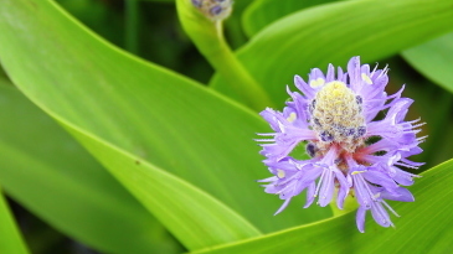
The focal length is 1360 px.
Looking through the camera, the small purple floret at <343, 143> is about 0.309 meters away.
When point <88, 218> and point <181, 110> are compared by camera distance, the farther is point <88, 218>.
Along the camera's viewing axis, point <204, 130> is 0.389 meters out.
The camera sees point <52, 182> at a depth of 0.465 meters.
